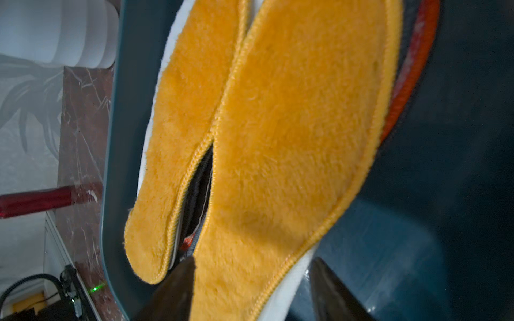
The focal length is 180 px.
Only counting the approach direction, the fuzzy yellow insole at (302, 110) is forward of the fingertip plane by 20 millimetres.
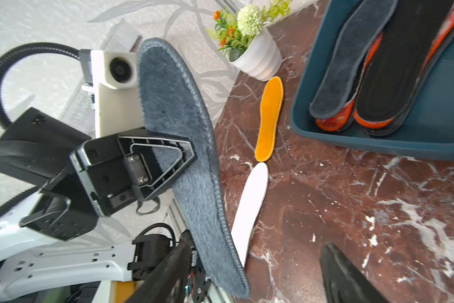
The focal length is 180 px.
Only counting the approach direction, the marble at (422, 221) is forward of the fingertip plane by 89 millimetres.
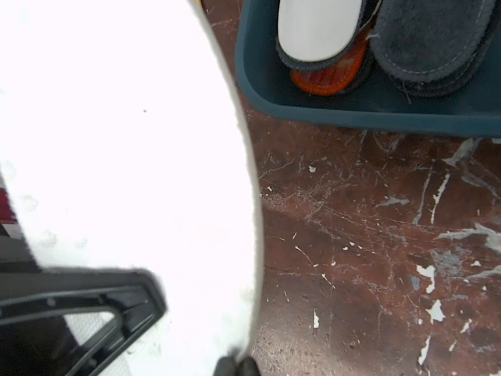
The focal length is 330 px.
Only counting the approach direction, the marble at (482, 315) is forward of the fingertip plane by 83 millimetres.
